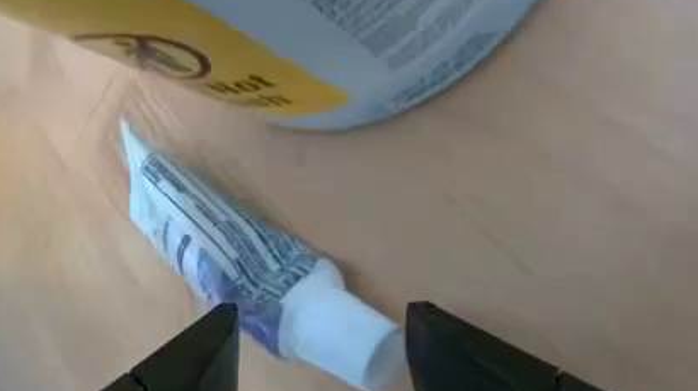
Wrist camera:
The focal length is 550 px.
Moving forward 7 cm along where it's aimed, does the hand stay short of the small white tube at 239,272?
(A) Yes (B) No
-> B
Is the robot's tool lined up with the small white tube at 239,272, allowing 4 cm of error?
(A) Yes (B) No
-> A
